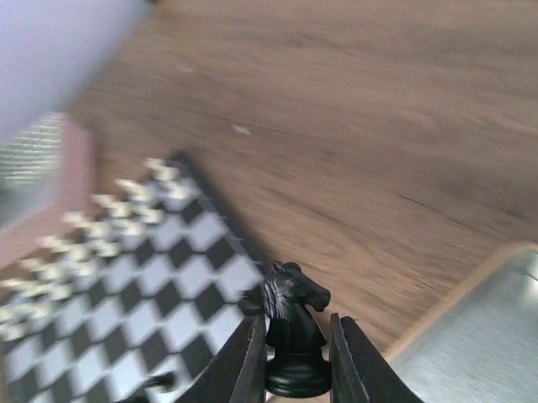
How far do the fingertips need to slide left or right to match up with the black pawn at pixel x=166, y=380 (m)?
left: 0.104
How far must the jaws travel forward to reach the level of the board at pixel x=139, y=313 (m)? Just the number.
0.184
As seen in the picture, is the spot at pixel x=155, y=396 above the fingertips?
no
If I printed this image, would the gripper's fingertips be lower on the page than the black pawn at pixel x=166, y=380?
no
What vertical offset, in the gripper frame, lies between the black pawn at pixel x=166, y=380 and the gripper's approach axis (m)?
down: 0.175
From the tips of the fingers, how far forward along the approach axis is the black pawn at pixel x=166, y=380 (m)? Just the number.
0.127
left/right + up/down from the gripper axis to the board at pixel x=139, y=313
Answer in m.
left: 0.145 and down: 0.157
